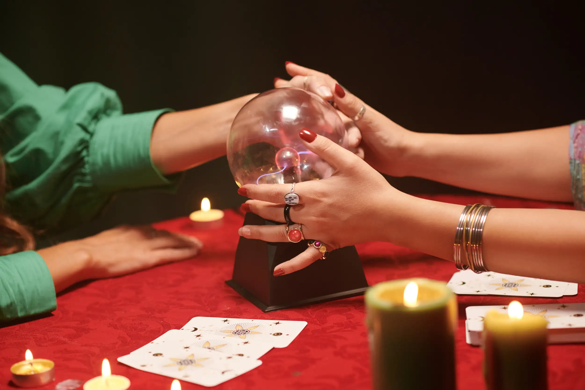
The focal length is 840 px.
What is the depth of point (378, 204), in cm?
90.1
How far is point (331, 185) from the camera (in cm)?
90.8
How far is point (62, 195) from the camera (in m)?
1.284
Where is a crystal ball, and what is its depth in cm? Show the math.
Position in the image: (280, 138)
Edges: (228, 162), (336, 112)
Apparent span = √((336 - 228)² + (162 - 112)²) = 119 px
Real span ≈ 13.7 cm
Depth = focal length × real span / apparent span = 840 × 13.7 / 119 = 96.7 cm
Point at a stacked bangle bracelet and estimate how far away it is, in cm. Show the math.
Position in the image: (471, 237)
Edges: (467, 269), (474, 204)
Apparent span = √((474 - 467)² + (269 - 204)²) = 65 px
Real span ≈ 6.8 cm
Depth = focal length × real span / apparent span = 840 × 6.8 / 65 = 87.9 cm
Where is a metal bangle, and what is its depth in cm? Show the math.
Position in the image: (468, 233)
Edges: (471, 205), (471, 270)
Apparent span = 270 - 205 = 65 px
Real span ≈ 6.7 cm
Depth = focal length × real span / apparent span = 840 × 6.7 / 65 = 86.6 cm
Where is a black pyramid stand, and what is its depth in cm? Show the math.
Position in the image: (296, 283)
Edges: (234, 266), (366, 282)
Apparent span = √((366 - 234)² + (282 - 266)²) = 133 px
Real span ≈ 15.4 cm
Depth = focal length × real span / apparent span = 840 × 15.4 / 133 = 97.3 cm
